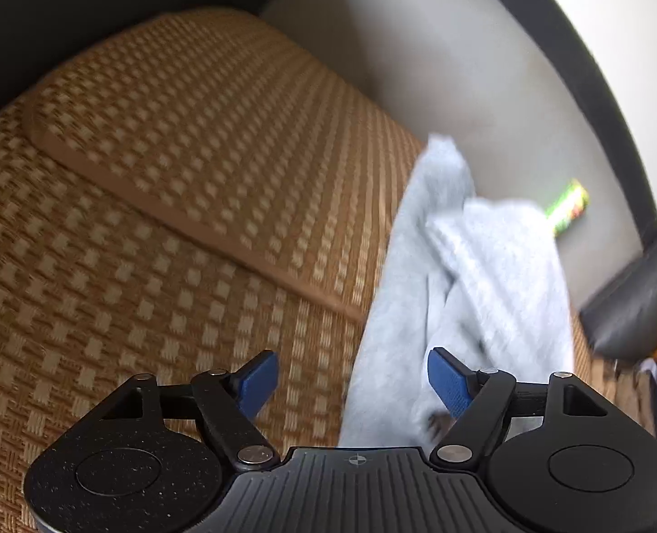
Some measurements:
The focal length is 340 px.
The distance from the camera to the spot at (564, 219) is 65.8 cm.
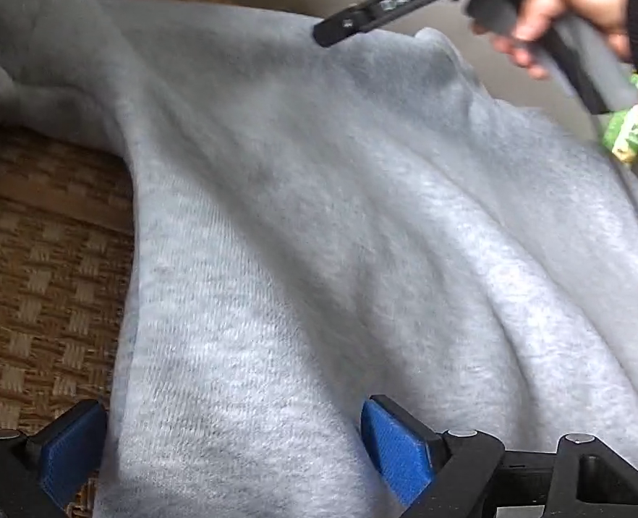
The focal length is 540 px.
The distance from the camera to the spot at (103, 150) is 22.5 cm.
